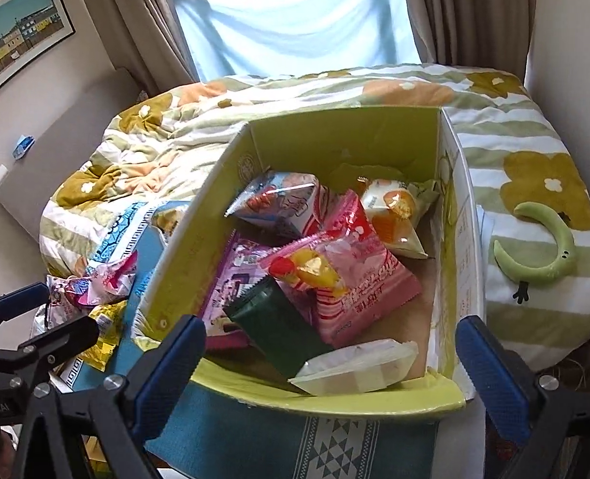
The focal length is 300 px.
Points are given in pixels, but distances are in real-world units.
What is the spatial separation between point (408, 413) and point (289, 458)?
0.170m

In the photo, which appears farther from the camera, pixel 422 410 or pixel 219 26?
pixel 219 26

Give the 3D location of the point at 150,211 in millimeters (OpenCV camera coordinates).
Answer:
(-306, -57, 574)

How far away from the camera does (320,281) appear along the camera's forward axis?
0.800 feet

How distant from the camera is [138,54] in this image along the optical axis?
133.3 centimetres

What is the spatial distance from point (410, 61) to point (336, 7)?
0.482 meters

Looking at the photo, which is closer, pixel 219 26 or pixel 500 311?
pixel 500 311

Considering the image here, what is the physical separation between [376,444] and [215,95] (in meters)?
1.465

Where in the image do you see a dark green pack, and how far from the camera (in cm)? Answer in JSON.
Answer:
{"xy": [280, 330], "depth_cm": 24.6}

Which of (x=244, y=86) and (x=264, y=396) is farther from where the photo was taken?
(x=244, y=86)

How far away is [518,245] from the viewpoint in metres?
0.466

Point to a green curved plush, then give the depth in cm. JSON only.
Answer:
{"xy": [566, 246], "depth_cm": 39.4}

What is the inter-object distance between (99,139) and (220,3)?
976mm

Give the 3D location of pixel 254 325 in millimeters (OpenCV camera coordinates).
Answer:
(-36, 73, 246)

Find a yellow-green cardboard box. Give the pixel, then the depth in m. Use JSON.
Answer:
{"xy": [342, 136], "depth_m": 0.372}

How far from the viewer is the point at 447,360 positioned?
0.625 feet

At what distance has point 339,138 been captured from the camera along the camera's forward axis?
1.226 feet

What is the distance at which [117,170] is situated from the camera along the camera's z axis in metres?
1.090

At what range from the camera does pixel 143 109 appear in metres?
1.260

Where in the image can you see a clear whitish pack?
(357, 371)

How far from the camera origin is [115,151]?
3.710 ft
